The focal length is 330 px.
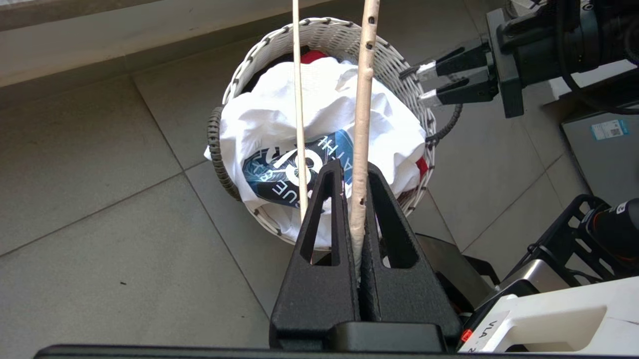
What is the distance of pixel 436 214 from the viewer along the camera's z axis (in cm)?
101.5

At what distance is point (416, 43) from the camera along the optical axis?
1.095 m

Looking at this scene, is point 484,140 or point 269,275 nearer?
point 269,275

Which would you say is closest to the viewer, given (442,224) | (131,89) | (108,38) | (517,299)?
(517,299)

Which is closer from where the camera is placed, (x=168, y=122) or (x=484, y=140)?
(x=168, y=122)

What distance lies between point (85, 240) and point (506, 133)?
133.8cm

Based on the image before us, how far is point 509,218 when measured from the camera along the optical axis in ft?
3.804

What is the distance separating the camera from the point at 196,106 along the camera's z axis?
741 millimetres

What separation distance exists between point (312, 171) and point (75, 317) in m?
0.550

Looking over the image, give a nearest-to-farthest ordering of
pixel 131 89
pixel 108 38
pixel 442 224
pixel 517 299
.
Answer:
pixel 517 299 → pixel 108 38 → pixel 131 89 → pixel 442 224

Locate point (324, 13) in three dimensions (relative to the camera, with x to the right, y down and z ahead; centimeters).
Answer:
(1.4, -48.1, 90.9)

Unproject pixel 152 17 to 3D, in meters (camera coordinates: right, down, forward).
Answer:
(-0.293, -0.292, 0.563)

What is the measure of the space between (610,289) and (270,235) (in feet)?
2.006

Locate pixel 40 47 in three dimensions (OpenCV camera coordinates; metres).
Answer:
(-0.430, -0.211, 0.494)

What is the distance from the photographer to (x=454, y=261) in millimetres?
696

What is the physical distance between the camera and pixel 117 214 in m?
0.644

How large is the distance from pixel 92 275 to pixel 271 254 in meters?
0.357

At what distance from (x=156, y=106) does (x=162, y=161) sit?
12.1 cm

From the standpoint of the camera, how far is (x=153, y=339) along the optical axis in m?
0.642

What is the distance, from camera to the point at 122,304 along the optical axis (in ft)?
2.059

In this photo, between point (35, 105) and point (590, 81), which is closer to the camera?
point (35, 105)

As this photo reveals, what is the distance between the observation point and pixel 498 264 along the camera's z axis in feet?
3.618

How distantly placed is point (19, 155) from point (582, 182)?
6.178 ft
